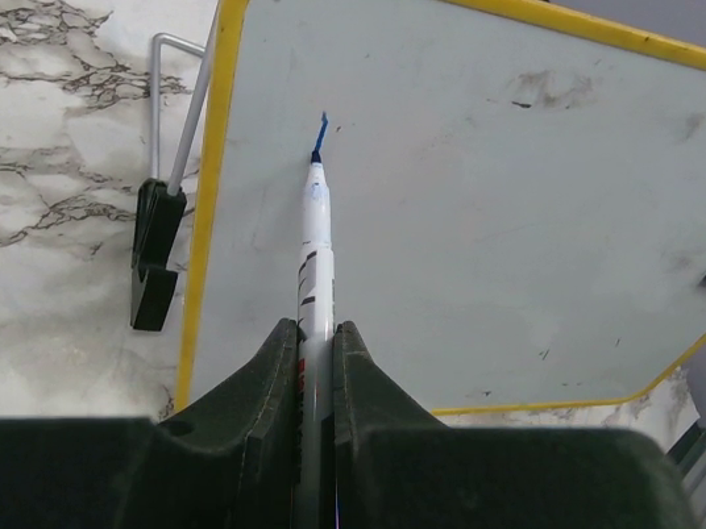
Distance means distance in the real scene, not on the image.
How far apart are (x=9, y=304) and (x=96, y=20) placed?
162mm

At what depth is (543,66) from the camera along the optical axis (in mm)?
158

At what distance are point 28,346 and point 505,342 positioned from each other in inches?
8.67

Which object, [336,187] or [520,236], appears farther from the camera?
[520,236]

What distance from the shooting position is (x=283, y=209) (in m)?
0.174

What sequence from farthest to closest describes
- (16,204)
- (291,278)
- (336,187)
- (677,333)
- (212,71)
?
(677,333) → (16,204) → (291,278) → (336,187) → (212,71)

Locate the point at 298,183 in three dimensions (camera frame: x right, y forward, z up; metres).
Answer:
(-0.018, 0.168, 0.026)

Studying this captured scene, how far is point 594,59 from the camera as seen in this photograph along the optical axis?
160 millimetres

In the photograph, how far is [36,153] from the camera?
235mm

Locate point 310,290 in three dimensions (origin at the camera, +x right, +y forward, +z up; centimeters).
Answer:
(-1.1, 13.5, -0.7)

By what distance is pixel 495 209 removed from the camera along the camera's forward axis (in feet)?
0.648

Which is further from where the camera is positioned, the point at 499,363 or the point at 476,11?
the point at 499,363

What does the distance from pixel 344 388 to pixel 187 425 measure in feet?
0.099

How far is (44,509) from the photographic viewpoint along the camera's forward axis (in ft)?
0.101

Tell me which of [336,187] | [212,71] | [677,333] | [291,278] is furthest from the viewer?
[677,333]

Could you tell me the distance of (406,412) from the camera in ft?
0.278

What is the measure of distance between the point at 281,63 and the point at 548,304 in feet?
0.570

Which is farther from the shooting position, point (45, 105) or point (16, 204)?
point (45, 105)

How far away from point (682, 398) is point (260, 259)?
61.8 cm

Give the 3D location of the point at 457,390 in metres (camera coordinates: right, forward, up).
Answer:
(0.058, 0.286, -0.070)

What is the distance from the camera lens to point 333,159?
0.165 meters

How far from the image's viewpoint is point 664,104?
18.0cm

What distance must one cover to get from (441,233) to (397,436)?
170 mm
